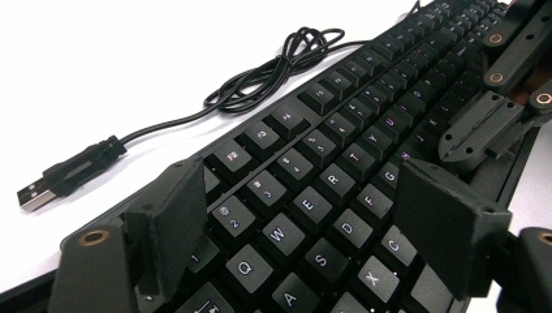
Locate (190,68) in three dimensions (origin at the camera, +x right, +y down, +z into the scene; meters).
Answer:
(-0.058, -0.060, 0.192)

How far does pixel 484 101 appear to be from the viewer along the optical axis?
0.139 meters

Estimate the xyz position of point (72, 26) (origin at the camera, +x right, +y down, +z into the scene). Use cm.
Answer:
(-14.3, -9.1, 19.7)

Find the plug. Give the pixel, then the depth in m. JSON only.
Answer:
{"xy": [38, 192], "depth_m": 0.122}

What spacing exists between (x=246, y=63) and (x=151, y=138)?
0.090 m

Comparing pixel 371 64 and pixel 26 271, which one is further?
pixel 371 64

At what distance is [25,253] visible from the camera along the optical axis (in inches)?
4.44

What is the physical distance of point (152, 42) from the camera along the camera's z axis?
0.201 metres

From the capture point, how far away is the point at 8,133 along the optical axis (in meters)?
0.142

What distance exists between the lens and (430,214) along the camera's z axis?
77 millimetres

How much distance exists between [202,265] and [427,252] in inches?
2.91

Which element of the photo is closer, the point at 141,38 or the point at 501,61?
the point at 501,61

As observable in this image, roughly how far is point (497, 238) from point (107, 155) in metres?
0.150

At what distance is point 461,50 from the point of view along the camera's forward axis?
0.226 m

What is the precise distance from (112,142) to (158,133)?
26 millimetres

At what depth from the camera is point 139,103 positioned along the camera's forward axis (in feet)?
0.549

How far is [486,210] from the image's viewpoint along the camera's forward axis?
63 millimetres

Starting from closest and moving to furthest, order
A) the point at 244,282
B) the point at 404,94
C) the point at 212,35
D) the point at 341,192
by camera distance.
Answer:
the point at 244,282
the point at 341,192
the point at 404,94
the point at 212,35
